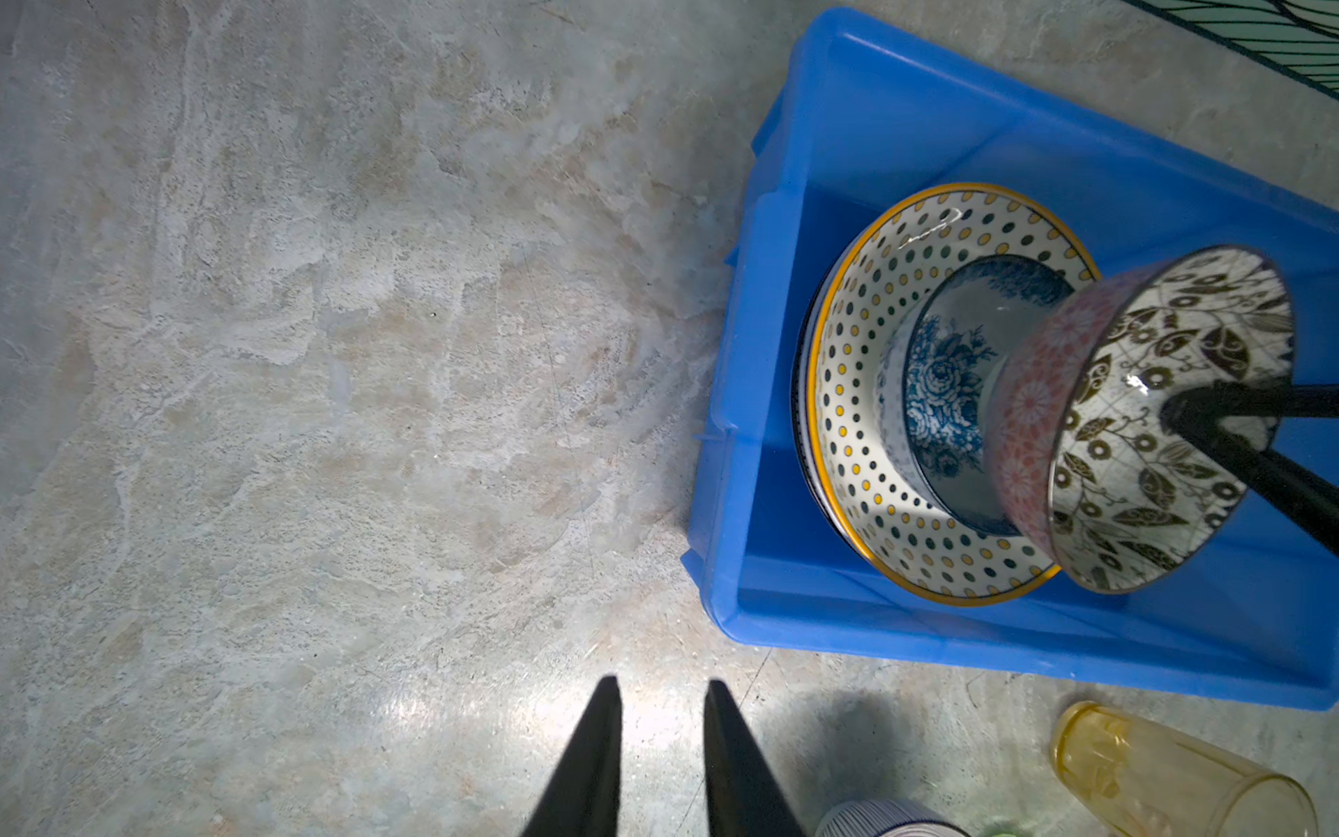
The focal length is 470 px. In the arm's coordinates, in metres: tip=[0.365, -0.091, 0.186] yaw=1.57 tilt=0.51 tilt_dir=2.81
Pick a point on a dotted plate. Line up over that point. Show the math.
Dotted plate: at (959, 222)
Where the gripper would land: (600, 531)
Offset right in the picture ≈ 0.190 m
Offset up in the picture ≈ 0.157 m
Picture right, in the arm's axes = (cos(yaw), sin(yaw)) = (cos(1.57), sin(1.57)) = (0.001, 1.000)
Picture up, in the arm's axes = (-sin(yaw), cos(yaw)) = (-1.000, 0.001)
Move = offset right * picture right + offset up * picture up = 0.190 * (0.001, 1.000) + 0.157 * (-1.000, 0.001) = (-0.157, 0.190) m
Target = tip + move = (0.365, -0.091) + (-0.157, 0.190) = (0.208, 0.099) m
Length of the move = sqrt((-0.157)^2 + 0.190^2) = 0.246 m
Already lined up (within 0.02 m)? 0.246 >= 0.02, so no
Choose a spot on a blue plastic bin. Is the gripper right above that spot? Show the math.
Blue plastic bin: at (890, 117)
Where the gripper would land: (600, 531)
Offset right in the picture ≈ 0.133 m
Offset up in the picture ≈ 0.191 m
Picture right, in the arm's axes = (cos(yaw), sin(yaw)) = (cos(1.57), sin(1.57)) = (0.001, 1.000)
Picture up, in the arm's axes = (-sin(yaw), cos(yaw)) = (-1.000, 0.001)
Move = offset right * picture right + offset up * picture up = 0.133 * (0.001, 1.000) + 0.191 * (-1.000, 0.001) = (-0.191, 0.133) m
Target = tip + move = (0.365, -0.091) + (-0.191, 0.133) = (0.174, 0.042) m
Length of the move = sqrt((-0.191)^2 + 0.133^2) = 0.233 m
Lined up (within 0.02 m)? 0.233 >= 0.02, so no
